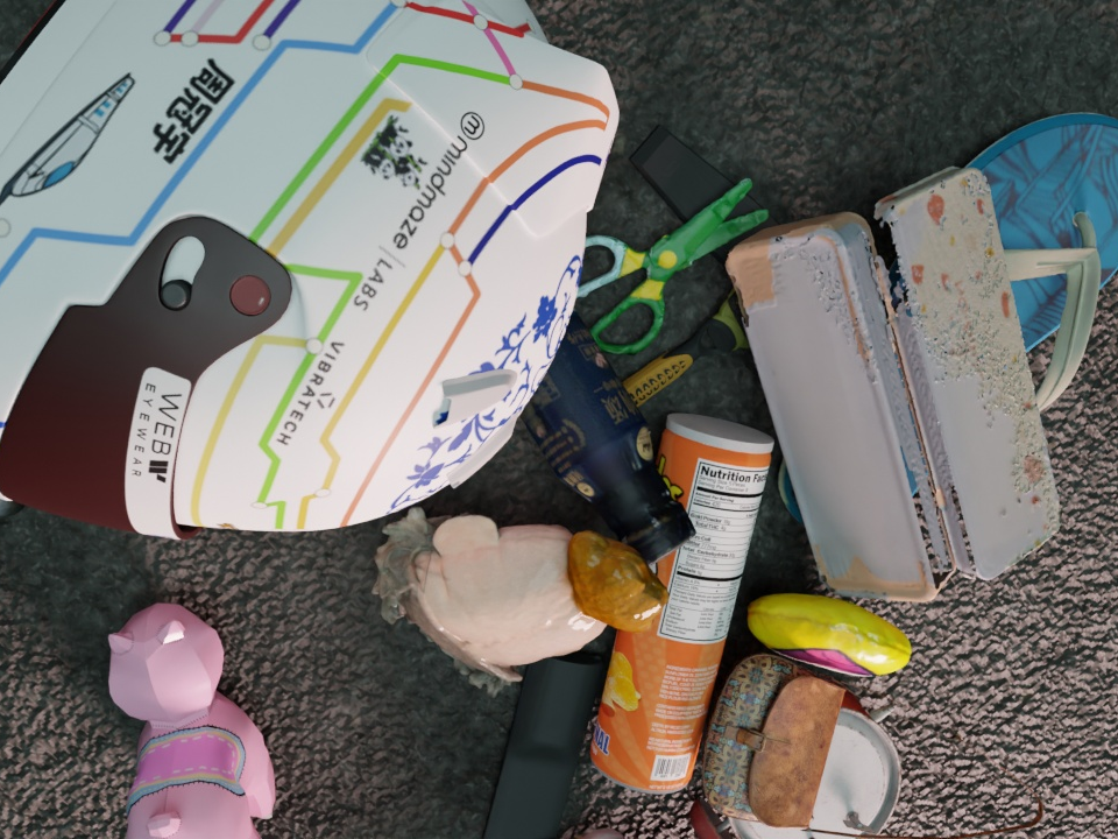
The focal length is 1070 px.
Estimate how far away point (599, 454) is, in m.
0.540
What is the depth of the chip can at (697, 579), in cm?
61.8
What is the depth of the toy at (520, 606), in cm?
57.2
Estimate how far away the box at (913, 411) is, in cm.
58.0
